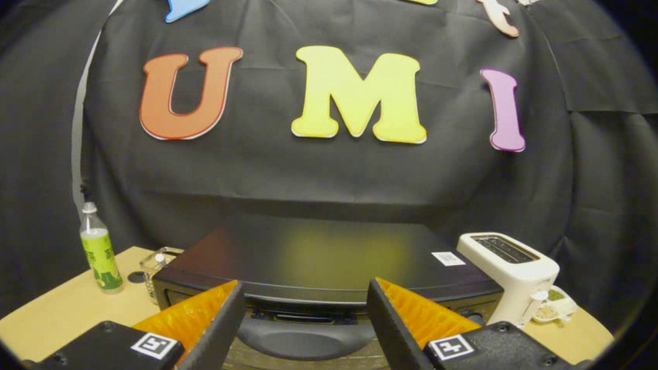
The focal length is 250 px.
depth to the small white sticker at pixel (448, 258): 9.6 in
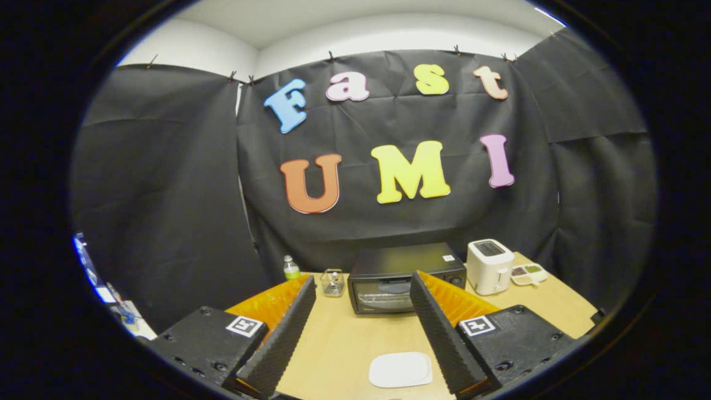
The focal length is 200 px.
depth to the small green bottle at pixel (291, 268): 25.2 in
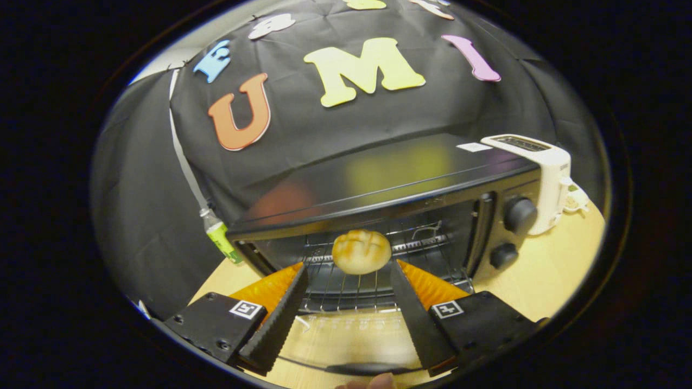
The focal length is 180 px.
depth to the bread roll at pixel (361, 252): 6.7 in
